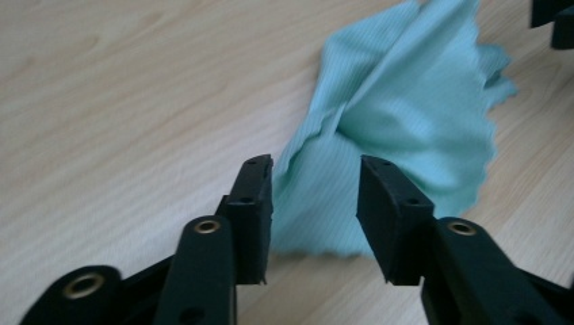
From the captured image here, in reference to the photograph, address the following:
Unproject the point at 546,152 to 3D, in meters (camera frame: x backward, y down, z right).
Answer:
(-0.191, -0.006, 0.172)

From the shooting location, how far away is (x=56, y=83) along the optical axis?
188 millimetres

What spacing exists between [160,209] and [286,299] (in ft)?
0.257

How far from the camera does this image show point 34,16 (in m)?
0.218

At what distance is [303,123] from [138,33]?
0.150 meters

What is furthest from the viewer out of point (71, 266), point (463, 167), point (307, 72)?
point (307, 72)

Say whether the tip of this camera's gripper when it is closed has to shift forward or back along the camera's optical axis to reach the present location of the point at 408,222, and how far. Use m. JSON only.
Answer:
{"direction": "back", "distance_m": 0.040}

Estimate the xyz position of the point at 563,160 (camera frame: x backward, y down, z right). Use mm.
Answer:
(-189, -1, 181)

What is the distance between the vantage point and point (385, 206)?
8.0 centimetres

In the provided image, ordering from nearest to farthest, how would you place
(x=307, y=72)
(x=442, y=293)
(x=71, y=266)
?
(x=442, y=293) → (x=71, y=266) → (x=307, y=72)

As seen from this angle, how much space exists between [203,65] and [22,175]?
123 mm

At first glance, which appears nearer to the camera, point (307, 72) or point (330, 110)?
point (330, 110)

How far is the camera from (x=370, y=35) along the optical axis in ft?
0.688

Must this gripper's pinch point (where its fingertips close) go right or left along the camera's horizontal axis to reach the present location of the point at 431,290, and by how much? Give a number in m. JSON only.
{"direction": "right", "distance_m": 0.023}

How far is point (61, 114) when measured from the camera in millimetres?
177

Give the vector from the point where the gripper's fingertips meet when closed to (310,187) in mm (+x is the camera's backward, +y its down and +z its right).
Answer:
(-41, 7, 2)

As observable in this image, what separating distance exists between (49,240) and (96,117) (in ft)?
0.247

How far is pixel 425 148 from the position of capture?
164 millimetres

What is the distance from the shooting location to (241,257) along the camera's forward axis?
0.077 meters

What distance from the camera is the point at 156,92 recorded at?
191 millimetres

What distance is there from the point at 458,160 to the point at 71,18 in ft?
0.937

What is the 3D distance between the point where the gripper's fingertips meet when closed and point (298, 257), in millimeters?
53

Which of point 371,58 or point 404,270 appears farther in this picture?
point 371,58

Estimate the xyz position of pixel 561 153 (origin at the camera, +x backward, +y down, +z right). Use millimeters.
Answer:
(-192, -6, 182)

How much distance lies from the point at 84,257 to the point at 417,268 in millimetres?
145

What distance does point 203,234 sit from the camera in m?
0.067

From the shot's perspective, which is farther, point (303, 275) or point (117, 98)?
point (117, 98)
